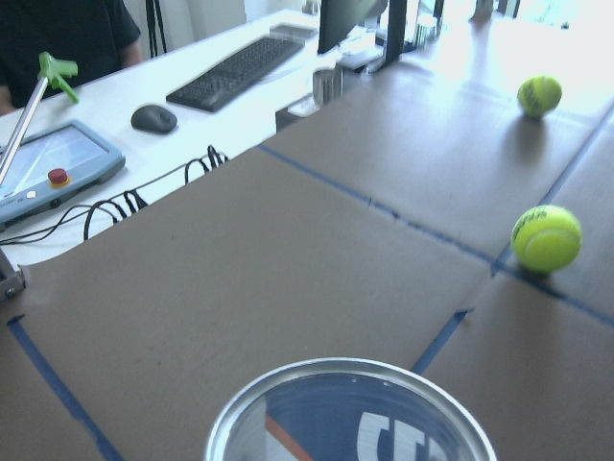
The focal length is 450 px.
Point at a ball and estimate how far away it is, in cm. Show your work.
Position in the image: (547, 234)
Edges: (530, 208), (563, 266)
Apparent size = sqrt((563 - 530)**2 + (266 - 208)**2) = 67 px
Physical size ~ 6.9 cm
Depth = focal length * physical size / apparent size = 450 * 6.9 / 67 = 46.3 cm
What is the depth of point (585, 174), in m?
0.638
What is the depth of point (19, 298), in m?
0.479
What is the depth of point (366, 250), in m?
0.528
